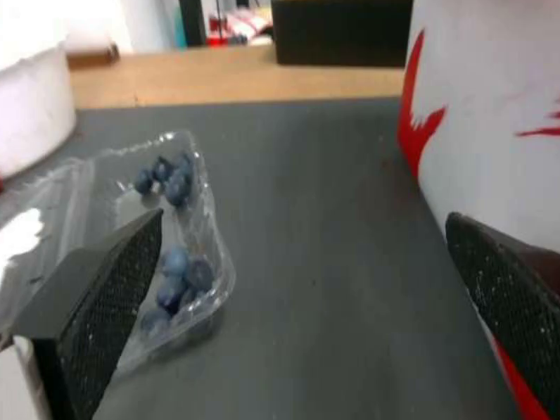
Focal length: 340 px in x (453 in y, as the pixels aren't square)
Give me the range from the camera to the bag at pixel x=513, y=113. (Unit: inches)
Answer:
5.4 inches.
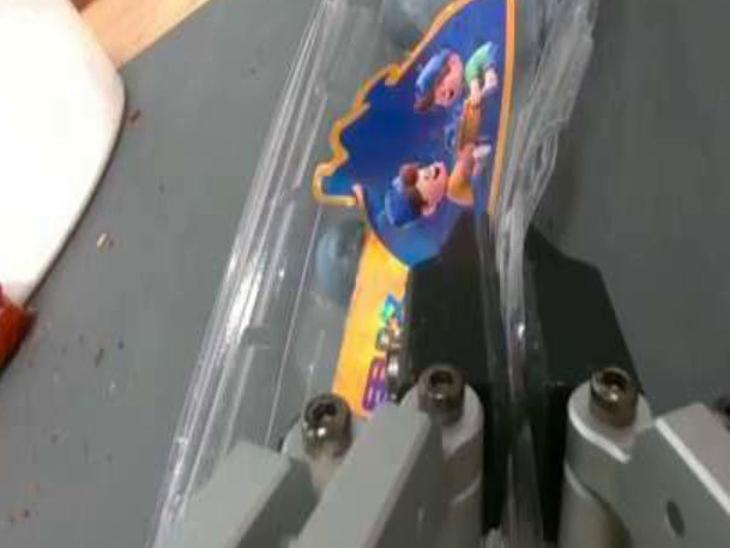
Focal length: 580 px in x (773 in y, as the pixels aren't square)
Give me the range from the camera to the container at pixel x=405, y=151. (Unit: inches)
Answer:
6.3 inches.
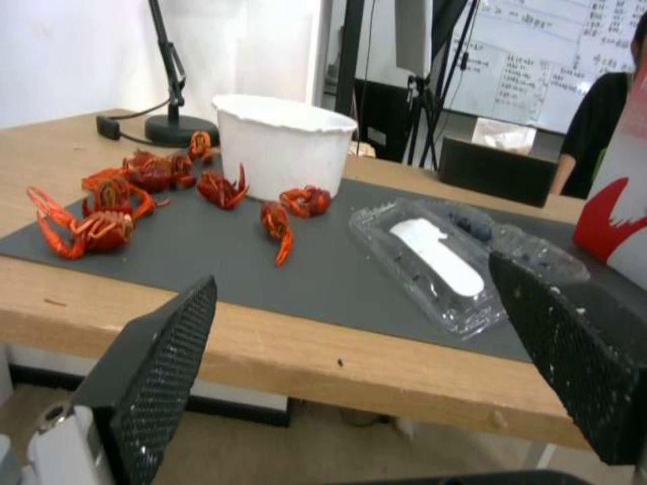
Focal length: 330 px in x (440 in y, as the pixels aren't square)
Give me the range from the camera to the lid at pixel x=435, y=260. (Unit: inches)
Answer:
13.6 inches.
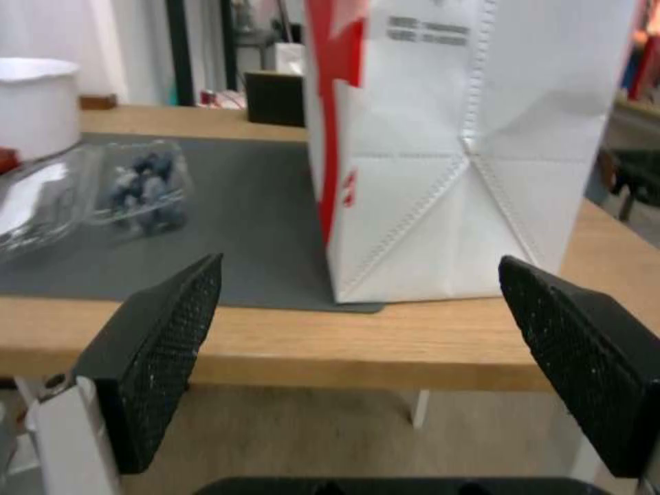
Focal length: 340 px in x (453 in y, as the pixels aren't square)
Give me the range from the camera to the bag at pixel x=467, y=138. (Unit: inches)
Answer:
9.6 inches.
